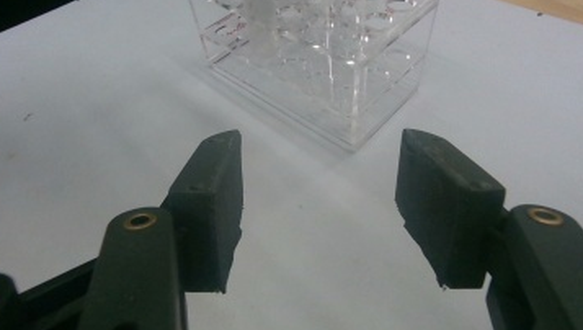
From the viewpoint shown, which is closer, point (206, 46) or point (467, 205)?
point (467, 205)

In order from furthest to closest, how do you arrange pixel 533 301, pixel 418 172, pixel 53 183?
pixel 53 183
pixel 418 172
pixel 533 301

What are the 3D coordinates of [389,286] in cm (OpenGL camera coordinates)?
(5.0, -6.2, -18.0)

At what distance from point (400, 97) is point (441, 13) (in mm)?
128

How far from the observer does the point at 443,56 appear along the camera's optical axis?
287mm

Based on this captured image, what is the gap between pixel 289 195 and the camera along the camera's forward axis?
0.22 meters

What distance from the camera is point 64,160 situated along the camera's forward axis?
25.0 centimetres

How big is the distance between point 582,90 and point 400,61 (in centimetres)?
13.9

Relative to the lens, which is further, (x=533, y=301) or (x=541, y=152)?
(x=541, y=152)

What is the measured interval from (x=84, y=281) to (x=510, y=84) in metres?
0.29

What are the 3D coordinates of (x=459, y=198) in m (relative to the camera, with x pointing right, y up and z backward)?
(0.036, -0.007, -0.076)

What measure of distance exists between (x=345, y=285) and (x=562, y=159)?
0.16m

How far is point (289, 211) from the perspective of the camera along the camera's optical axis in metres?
0.21

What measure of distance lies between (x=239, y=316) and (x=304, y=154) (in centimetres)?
10.8

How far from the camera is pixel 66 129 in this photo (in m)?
0.27

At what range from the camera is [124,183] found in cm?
23.3

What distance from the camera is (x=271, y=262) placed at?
0.635ft

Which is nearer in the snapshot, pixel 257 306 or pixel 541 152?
pixel 257 306

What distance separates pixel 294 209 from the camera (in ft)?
0.70

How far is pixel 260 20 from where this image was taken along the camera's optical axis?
0.717 feet

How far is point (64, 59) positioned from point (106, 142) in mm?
130

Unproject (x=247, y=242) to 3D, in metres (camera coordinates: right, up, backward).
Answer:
(-0.025, -0.044, -0.202)

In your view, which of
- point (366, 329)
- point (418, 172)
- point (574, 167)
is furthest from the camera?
point (574, 167)
